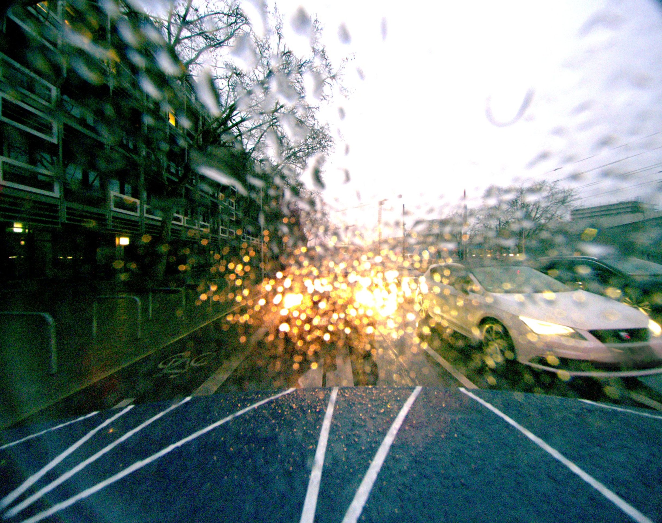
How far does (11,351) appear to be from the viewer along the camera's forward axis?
15.3 ft

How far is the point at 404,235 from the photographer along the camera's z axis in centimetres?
3816

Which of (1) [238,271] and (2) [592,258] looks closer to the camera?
(1) [238,271]

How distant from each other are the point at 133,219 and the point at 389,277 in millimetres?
16707

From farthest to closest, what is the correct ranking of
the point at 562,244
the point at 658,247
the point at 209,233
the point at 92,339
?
1. the point at 562,244
2. the point at 658,247
3. the point at 209,233
4. the point at 92,339

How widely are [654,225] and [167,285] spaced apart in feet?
174

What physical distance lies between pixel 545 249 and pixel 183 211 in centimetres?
6116

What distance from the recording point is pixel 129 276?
836 inches

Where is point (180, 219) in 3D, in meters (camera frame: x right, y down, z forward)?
(-12.89, -3.56, 21.49)

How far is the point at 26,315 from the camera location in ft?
24.4

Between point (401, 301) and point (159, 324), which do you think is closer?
point (159, 324)

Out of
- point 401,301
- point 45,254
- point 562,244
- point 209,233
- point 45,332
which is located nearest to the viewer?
point 45,332

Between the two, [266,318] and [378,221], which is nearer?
[266,318]

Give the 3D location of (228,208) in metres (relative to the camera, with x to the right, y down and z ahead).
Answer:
(-13.00, -6.76, 31.69)

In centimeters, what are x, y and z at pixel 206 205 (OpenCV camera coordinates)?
(-1286, -584, 2594)

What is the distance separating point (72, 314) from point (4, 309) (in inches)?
106

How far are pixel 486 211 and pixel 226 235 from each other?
2244 inches

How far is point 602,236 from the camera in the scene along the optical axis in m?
36.9

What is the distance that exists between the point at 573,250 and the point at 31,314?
6158 cm

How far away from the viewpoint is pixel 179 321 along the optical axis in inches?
249

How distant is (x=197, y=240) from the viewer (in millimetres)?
24250

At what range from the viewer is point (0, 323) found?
654 cm

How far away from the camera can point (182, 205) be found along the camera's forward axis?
21.9 meters
